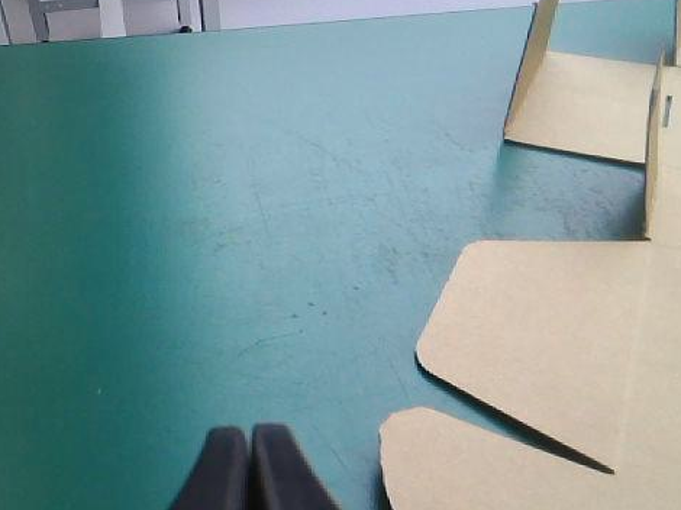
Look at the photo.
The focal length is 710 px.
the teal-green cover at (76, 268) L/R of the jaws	left
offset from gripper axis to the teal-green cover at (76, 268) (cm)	left 10.2 and down 7.3
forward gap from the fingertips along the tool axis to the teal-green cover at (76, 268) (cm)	31.9
